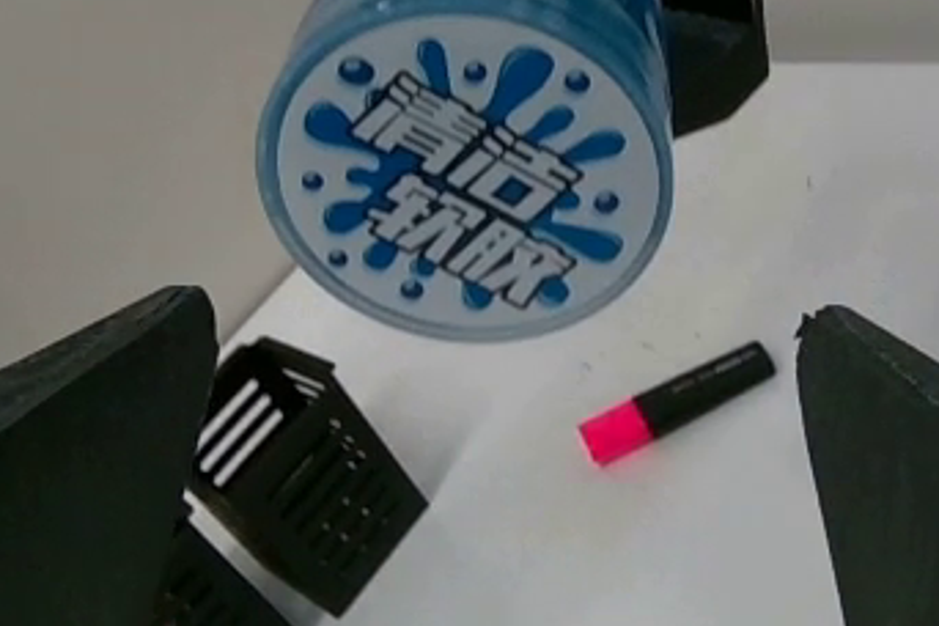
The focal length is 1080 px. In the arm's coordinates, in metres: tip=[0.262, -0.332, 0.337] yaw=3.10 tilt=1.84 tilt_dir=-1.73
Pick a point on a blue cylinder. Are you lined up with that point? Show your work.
Blue cylinder: pixel (468, 116)
Going straight down, the gripper lands: below the picture
Offset right in the picture ≈ 0.003 m
Offset up in the picture ≈ 0.022 m
Picture right, in the arm's axes = (cos(yaw), sin(yaw)) = (cos(3.10), sin(3.10)) = (-0.999, 0.042)
Picture up, in the arm's axes = (-sin(yaw), cos(yaw)) = (-0.042, -0.999)
Move = offset right * picture right + offset up * picture up = 0.003 * (-0.999, 0.042) + 0.022 * (-0.042, -0.999) = (-0.004, -0.022) m
Target = tip + move = (0.262, -0.332) + (-0.004, -0.022) = (0.258, -0.354) m
Length of the move = sqrt((-0.004)^2 + (-0.022)^2) = 0.022 m
Lined up (within 0.02 m)? 0.022 >= 0.02, so no
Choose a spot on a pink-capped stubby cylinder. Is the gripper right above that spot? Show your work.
Pink-capped stubby cylinder: pixel (704, 388)
Going straight down, the gripper lands: below the picture
Offset right in the picture ≈ -0.027 m
Offset up in the picture ≈ 0.291 m
Picture right, in the arm's axes = (cos(yaw), sin(yaw)) = (cos(3.10), sin(3.10)) = (-0.999, 0.042)
Picture up, in the arm's axes = (-sin(yaw), cos(yaw)) = (-0.042, -0.999)
Move = offset right * picture right + offset up * picture up = -0.027 * (-0.999, 0.042) + 0.291 * (-0.042, -0.999) = (0.015, -0.292) m
Target = tip + move = (0.262, -0.332) + (0.015, -0.292) = (0.277, -0.624) m
Length of the move = sqrt(0.015^2 + (-0.292)^2) = 0.292 m
Lined up (within 0.02 m)? 0.292 >= 0.02, so no
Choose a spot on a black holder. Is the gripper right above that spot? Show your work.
Black holder: pixel (297, 470)
Going straight down, the gripper lands: below the picture
Offset right in the picture ≈ -0.213 m
Offset up in the picture ≈ 0.241 m
Picture right, in the arm's axes = (cos(yaw), sin(yaw)) = (cos(3.10), sin(3.10)) = (-0.999, 0.042)
Picture up, in the arm's axes = (-sin(yaw), cos(yaw)) = (-0.042, -0.999)
Move = offset right * picture right + offset up * picture up = -0.213 * (-0.999, 0.042) + 0.241 * (-0.042, -0.999) = (0.203, -0.250) m
Target = tip + move = (0.262, -0.332) + (0.203, -0.250) = (0.465, -0.582) m
Length of the move = sqrt(0.203^2 + (-0.250)^2) = 0.322 m
Lined up (within 0.02 m)? 0.322 >= 0.02, so no
